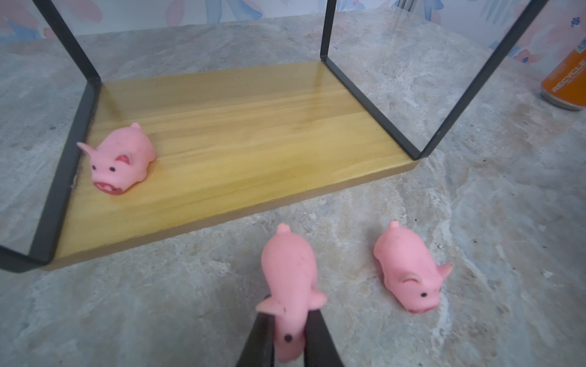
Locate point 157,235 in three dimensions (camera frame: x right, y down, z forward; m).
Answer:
(-0.089, 0.030, 0.140)

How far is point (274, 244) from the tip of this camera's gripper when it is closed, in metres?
0.027

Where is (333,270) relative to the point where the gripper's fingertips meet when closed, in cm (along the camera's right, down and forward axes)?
(3.1, 0.2, 4.6)

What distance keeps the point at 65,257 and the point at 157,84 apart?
0.188 metres

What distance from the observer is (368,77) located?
0.303 metres

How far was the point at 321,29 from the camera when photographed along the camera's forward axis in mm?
402

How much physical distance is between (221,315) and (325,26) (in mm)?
320

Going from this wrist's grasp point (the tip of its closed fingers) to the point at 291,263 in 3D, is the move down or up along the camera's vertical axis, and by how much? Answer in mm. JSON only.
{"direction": "up", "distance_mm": 21}

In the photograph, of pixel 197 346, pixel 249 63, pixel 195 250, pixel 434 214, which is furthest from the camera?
pixel 249 63

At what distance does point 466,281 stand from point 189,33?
472 millimetres

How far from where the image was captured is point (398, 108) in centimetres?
26.1

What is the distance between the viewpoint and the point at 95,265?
0.132 metres

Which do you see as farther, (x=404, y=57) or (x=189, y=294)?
(x=404, y=57)

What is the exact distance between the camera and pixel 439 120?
0.826ft

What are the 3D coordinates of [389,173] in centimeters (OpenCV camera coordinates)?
(9.4, -1.2, 19.0)

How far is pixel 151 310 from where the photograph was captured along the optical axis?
120 millimetres

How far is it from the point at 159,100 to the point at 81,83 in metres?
0.119

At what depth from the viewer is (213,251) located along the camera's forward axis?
5.58 inches

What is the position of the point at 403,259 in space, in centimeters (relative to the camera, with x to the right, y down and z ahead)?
(6.8, 4.0, 12.2)

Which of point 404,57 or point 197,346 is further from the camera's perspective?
point 404,57

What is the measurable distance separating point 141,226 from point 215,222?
4.7 centimetres

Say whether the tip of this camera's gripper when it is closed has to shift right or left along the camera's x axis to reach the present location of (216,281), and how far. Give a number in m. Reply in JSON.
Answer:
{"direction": "left", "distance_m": 0.045}

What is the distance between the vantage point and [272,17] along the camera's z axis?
0.451 metres

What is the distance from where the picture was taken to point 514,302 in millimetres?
136

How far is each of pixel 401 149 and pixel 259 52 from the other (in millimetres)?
259

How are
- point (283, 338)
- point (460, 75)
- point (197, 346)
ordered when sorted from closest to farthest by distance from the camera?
point (283, 338) < point (197, 346) < point (460, 75)

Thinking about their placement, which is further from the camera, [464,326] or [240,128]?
[240,128]
